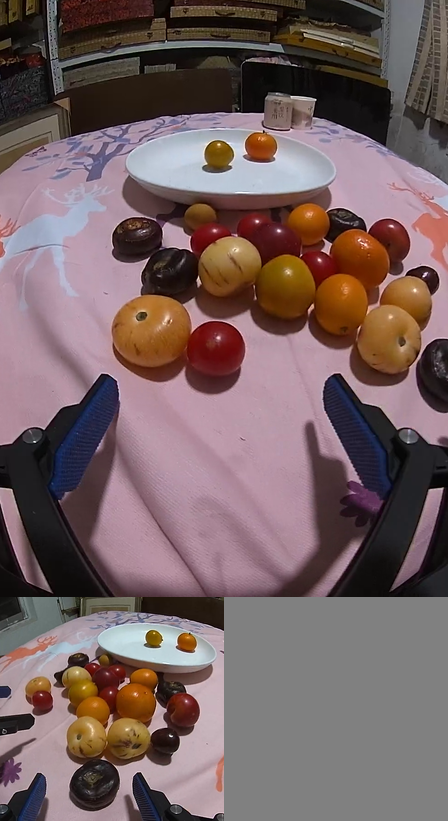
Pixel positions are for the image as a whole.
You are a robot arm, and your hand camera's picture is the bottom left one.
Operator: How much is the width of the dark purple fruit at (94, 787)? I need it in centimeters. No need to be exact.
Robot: 4cm
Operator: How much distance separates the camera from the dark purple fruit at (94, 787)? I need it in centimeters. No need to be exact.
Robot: 13cm
